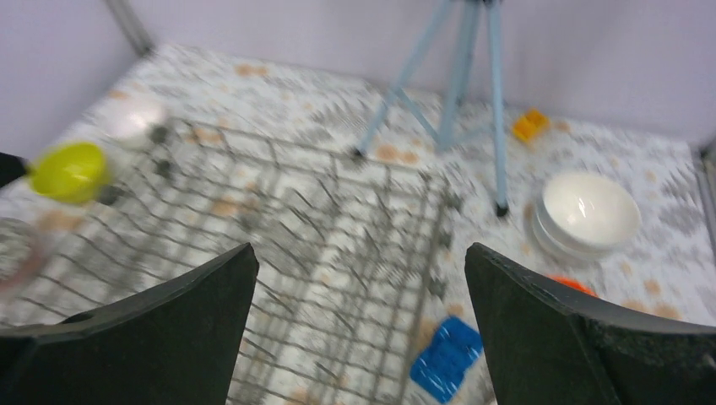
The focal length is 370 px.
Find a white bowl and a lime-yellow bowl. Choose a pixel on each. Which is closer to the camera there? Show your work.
White bowl: pixel (593, 215), depth ≈ 46.9 cm
Lime-yellow bowl: pixel (70, 175), depth ≈ 61.5 cm
Depths: 46.9 < 61.5
Closer: white bowl
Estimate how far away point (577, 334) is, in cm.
7.1
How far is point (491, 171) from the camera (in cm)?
61.3
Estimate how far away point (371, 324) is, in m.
0.478
